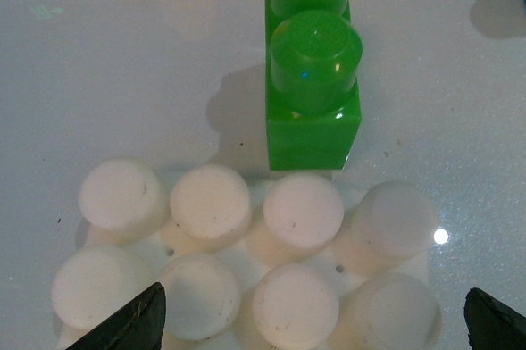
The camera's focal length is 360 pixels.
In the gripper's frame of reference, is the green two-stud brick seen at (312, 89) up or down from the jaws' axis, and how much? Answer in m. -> up 0.049 meters
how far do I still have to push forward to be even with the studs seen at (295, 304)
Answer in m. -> about 0.008 meters
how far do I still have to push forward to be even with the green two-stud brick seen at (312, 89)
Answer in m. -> about 0.039 meters
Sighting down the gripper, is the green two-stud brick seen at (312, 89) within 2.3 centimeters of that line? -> no
